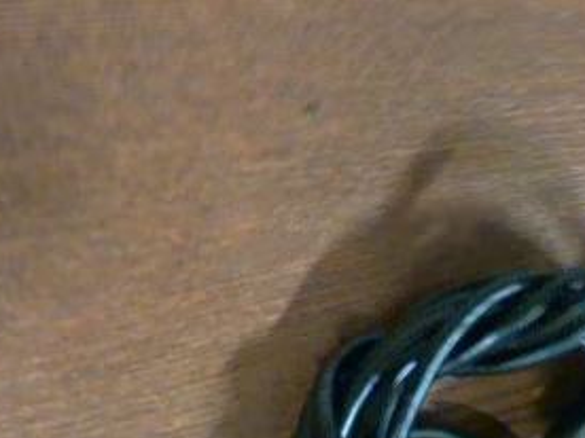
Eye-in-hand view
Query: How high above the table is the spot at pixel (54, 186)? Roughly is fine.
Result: Approximately 0 cm
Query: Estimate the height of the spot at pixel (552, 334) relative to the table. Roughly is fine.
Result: Approximately 3 cm
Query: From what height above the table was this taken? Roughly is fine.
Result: Approximately 18 cm
